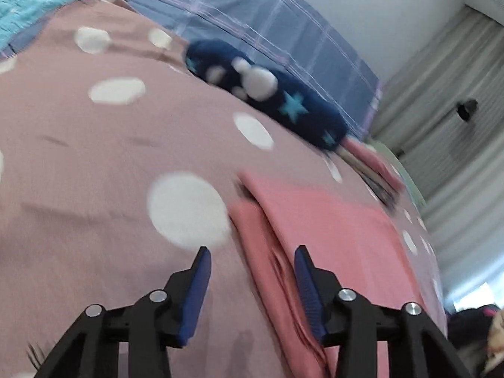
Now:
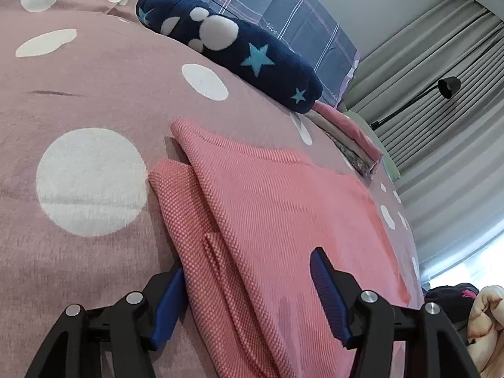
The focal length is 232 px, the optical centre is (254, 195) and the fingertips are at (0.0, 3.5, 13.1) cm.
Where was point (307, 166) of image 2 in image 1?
[338, 202]
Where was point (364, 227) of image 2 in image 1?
[386, 252]
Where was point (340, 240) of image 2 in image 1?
[364, 264]
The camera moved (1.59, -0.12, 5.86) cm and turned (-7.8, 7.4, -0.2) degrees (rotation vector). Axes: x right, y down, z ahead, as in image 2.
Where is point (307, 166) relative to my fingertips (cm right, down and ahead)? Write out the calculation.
In image 1: (338, 202)
Lens distortion: small
With the camera's turn undone = (338, 202) rotated by (7.8, -7.4, 0.2) degrees = (306, 171)
Parallax in y = 171 - 166 = 5 px, too small to triangulate
Estimated depth: about 26.6 cm
Right of the camera = (x - centre x) * depth / focal length = (307 - 254) * 26.6 / 232 = 6.1 cm
Down from the camera = (y - centre y) * depth / focal length = (166 - 195) * 26.6 / 232 = -3.3 cm
Offset = (right, down, depth) - fingertips = (6.1, -3.3, 26.6) - (0.0, 3.5, 13.1) = (6.1, -6.8, 13.5) cm
If I closed now, would that point be between the fingertips? no
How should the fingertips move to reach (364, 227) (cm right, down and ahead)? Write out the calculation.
In image 1: (386, 252)
Lens distortion: too large to triangulate
Estimated depth: about 31.8 cm
Right of the camera: about 16.5 cm
Down from the camera: about 4.8 cm
Offset = (right, down, depth) - fingertips = (16.5, 4.8, 31.8) - (0.0, 3.5, 13.1) = (16.5, 1.3, 18.7) cm
If I closed now, would that point be between the fingertips? no
